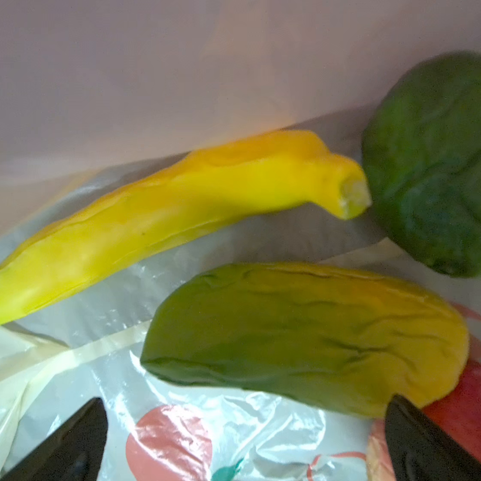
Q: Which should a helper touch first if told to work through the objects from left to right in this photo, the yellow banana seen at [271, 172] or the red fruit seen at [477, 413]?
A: the yellow banana
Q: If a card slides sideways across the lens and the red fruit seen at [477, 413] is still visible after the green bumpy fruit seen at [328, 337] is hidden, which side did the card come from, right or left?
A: left
